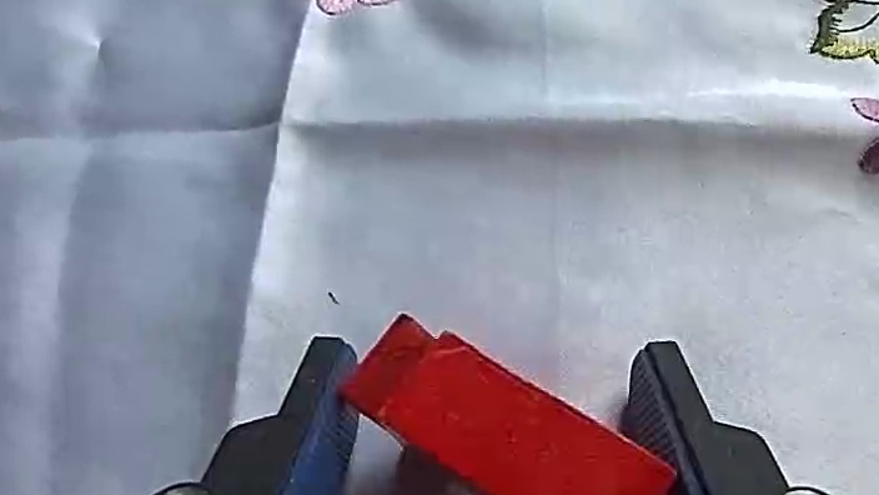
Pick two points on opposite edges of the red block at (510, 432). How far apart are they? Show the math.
Actual size ≈ 1.5 cm
Edge pixels: (474, 488), (540, 388)
Apparent size = sqrt((540 - 474)^2 + (488 - 388)^2) = 120 px
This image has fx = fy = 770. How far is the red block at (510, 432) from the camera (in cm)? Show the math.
Distance from the camera = focal length * actual size / apparent size = 770 * 1.5 / 120 = 9.6 cm
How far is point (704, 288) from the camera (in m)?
0.132
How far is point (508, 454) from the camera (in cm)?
9.1
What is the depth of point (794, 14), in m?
0.163
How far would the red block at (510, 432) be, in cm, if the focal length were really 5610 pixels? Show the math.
Distance from the camera = focal length * actual size / apparent size = 5610 * 1.5 / 120 = 70.1 cm
